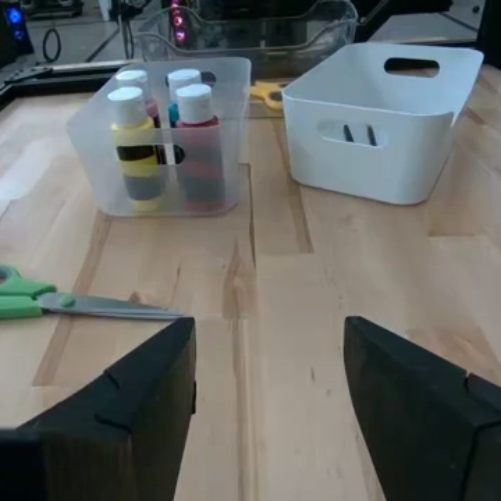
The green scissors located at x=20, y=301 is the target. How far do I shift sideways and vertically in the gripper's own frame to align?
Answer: left 15.4 cm, then down 7.8 cm
